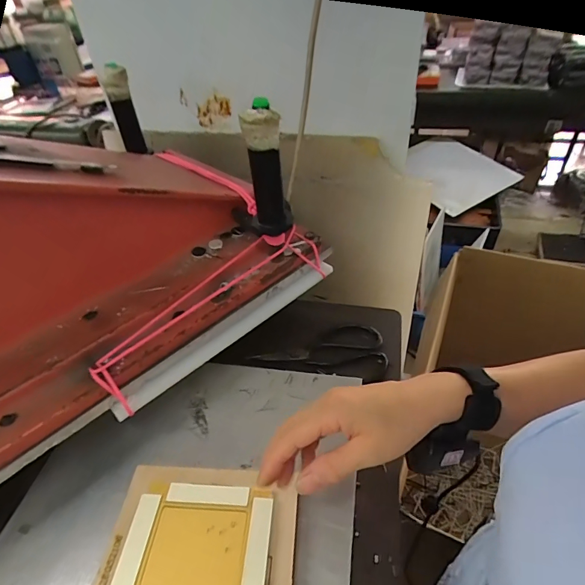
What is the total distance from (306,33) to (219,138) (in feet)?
0.789

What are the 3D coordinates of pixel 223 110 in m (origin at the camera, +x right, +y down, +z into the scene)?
(-0.117, -0.308, 0.676)

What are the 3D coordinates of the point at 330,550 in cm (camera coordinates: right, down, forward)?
(3.3, 22.3, 34.6)

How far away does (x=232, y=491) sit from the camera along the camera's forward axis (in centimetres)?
36.1

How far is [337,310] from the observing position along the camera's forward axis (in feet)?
1.965

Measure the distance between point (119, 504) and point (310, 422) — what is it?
0.214 meters

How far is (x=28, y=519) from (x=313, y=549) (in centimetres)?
27.0

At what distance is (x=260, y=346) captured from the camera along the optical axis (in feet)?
1.765

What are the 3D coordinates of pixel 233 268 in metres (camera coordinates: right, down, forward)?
(-0.071, -0.029, 0.480)

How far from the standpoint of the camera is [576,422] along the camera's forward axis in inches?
9.52

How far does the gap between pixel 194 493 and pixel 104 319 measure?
19.5 centimetres

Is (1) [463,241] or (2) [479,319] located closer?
(2) [479,319]

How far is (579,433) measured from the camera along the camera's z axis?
23.5 centimetres

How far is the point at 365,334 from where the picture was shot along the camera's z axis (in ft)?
1.827

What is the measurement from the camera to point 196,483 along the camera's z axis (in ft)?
1.215

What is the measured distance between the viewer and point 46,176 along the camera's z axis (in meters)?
0.376

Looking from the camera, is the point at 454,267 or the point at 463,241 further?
the point at 463,241

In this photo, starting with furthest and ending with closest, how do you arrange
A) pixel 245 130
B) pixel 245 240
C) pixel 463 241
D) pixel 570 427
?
pixel 463 241, pixel 245 240, pixel 245 130, pixel 570 427

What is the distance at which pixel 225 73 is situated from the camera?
61.2cm

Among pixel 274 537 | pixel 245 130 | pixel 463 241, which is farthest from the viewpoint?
pixel 463 241

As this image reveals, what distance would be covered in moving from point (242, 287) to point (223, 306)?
0.035 metres

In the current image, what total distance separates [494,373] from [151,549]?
0.328 m

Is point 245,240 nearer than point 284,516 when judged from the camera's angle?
No
